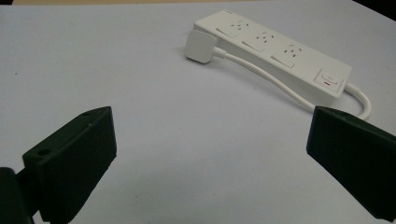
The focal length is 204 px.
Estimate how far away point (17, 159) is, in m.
0.156
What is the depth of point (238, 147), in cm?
19.3
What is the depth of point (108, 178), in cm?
15.6
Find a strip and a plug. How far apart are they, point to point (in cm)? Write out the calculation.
Strip: pixel (275, 52), depth ~ 27.0 cm
Plug: pixel (201, 45), depth ~ 25.9 cm
Offset in the image plane ~ 9.9 cm
Depth offset = 27.0 - 25.9 = 1.1 cm
Straight-line distance = sqrt(offset in the image plane**2 + depth offset**2) = sqrt(9.9**2 + 1.1**2) = 10.0 cm
